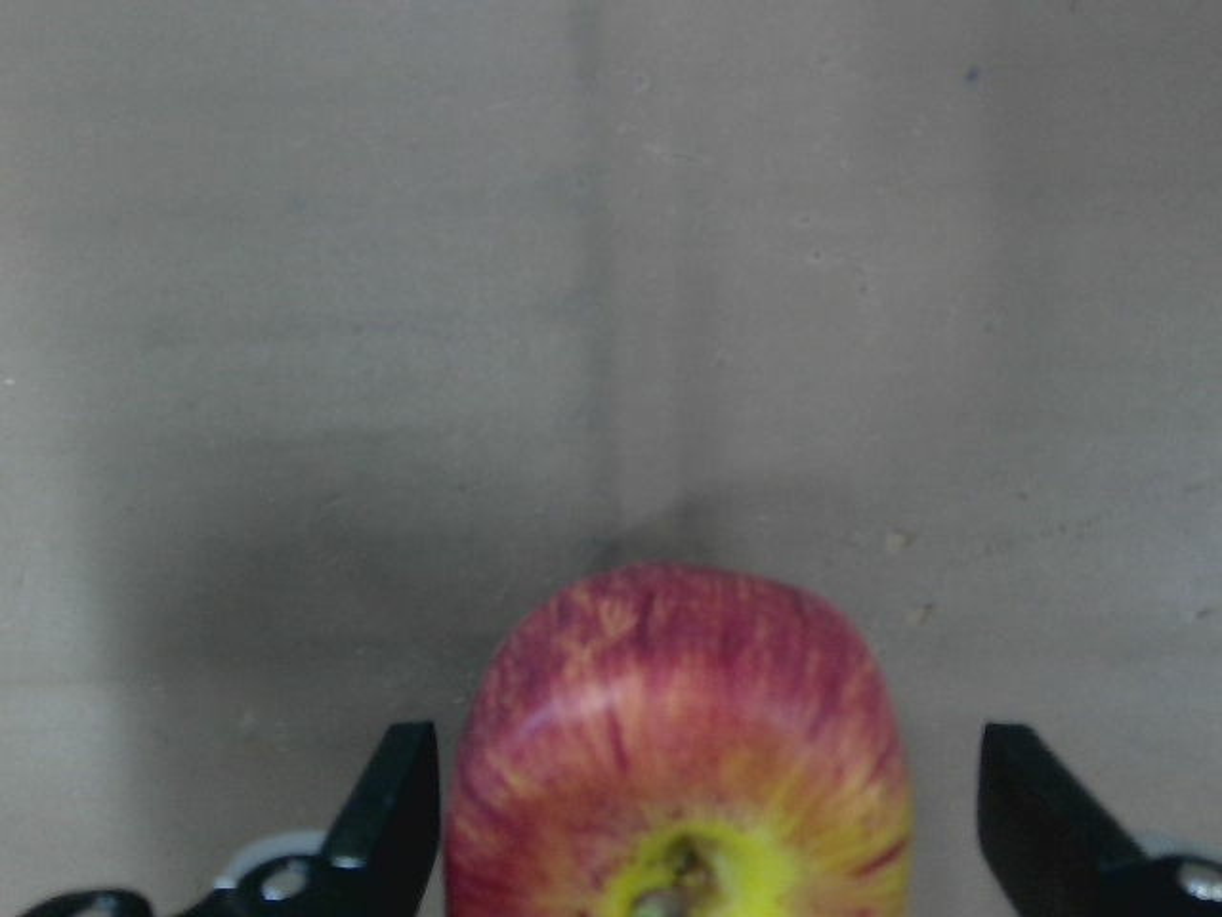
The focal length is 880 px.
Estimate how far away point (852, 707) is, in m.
0.112
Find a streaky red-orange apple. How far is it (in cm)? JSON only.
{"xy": [676, 765], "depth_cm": 10.4}
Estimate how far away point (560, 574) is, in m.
0.158
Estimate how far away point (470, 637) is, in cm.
16.0
